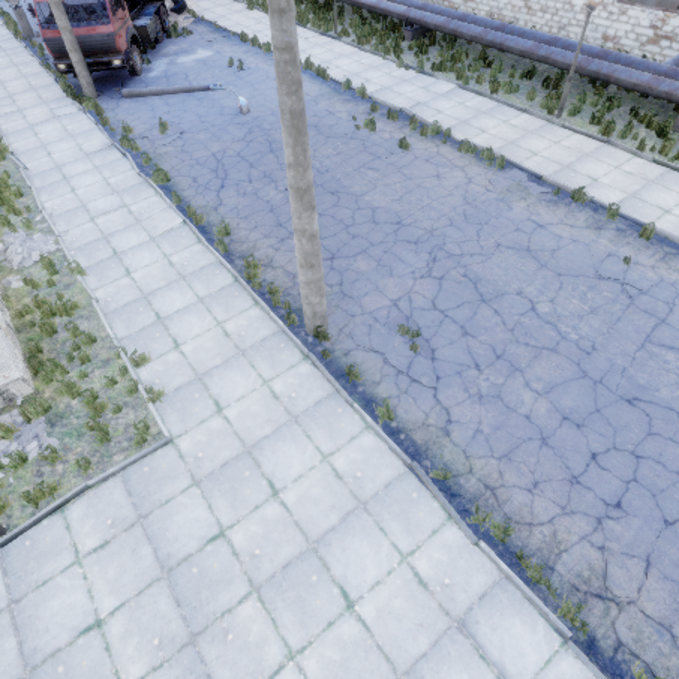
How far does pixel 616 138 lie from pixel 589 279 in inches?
276

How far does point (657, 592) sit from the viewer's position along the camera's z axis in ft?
23.4

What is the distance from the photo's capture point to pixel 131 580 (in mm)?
7413

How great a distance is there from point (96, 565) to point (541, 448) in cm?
743

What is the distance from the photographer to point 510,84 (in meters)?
17.1

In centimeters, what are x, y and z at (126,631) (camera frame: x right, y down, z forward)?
(-300, 407, 701)

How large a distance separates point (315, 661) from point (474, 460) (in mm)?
3810

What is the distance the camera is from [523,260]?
11.5m

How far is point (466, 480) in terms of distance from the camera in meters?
8.22

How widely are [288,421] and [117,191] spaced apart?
32.9 feet

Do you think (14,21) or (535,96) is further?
(14,21)

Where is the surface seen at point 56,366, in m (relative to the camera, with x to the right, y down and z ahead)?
(-5.91, 0.53, 9.86)

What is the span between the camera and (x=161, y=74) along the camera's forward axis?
66.7ft

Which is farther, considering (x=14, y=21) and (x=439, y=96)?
(x=14, y=21)

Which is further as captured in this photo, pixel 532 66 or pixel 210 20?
pixel 210 20

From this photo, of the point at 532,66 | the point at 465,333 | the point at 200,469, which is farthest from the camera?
the point at 532,66

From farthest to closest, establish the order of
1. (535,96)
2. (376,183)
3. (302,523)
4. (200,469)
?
(535,96)
(376,183)
(200,469)
(302,523)

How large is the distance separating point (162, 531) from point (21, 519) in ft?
8.02

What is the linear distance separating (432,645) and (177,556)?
3.88 m

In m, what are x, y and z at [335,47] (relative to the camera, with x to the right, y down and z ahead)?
(-0.22, -13.75, 21.40)

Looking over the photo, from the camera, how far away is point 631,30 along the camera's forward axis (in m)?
18.2

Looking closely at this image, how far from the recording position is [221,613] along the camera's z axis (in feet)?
23.3

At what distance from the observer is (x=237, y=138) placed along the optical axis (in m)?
16.1
